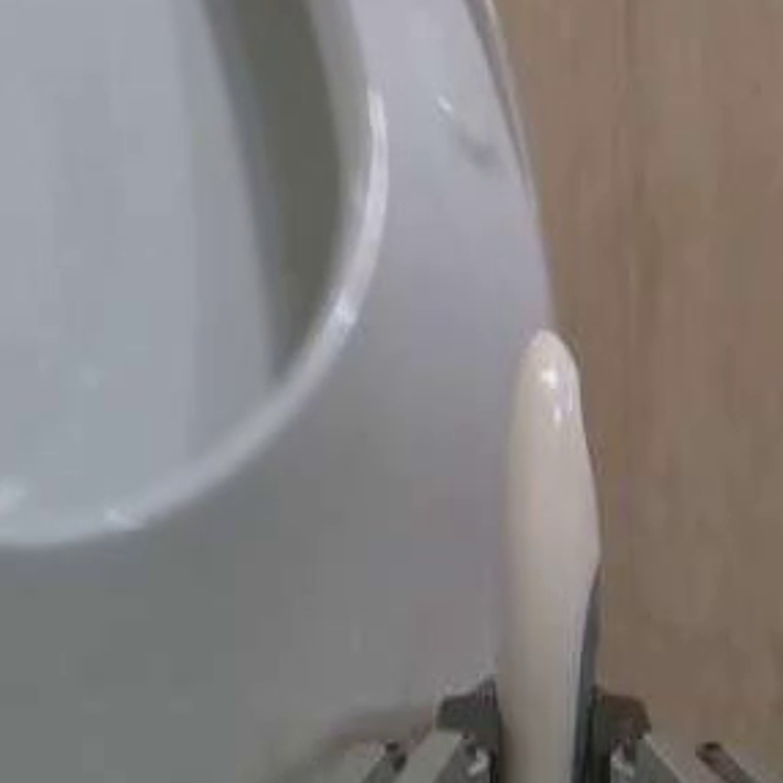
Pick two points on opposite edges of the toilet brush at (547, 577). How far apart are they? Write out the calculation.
Real size: about 1.9 cm
Edge pixels: (505, 576), (598, 579)
Apparent size = sqrt((598 - 505)^2 + (579 - 576)^2) = 93 px
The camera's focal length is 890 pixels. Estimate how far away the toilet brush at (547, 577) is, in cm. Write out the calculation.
Depth = focal length * real size / apparent size = 890 * 1.9 / 93 = 18.2 cm
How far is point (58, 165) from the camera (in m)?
0.266
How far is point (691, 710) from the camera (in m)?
0.588
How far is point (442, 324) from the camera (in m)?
0.272
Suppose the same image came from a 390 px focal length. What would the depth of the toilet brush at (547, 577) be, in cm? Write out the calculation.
Depth = focal length * real size / apparent size = 390 * 1.9 / 93 = 8.0 cm
